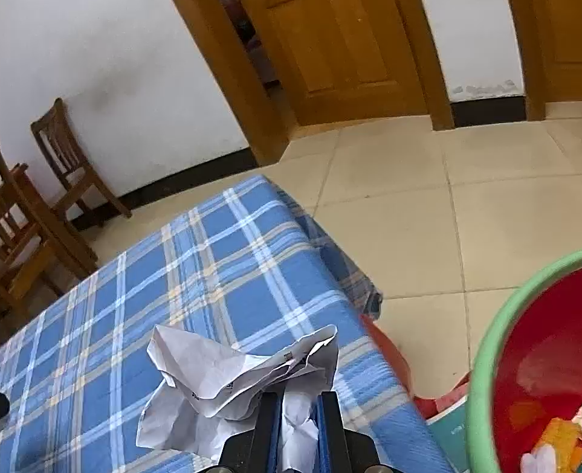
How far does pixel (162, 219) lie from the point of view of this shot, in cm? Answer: 194.3 cm, roughly.
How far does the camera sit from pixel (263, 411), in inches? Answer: It's roughly 3.8 in from the lens.
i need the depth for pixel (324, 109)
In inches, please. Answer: About 78.6 in.
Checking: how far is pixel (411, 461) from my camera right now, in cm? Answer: Maybe 13.3 cm.
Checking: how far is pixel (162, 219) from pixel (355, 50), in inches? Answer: The distance is about 52.0 in.
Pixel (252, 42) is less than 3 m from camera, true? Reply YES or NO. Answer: YES
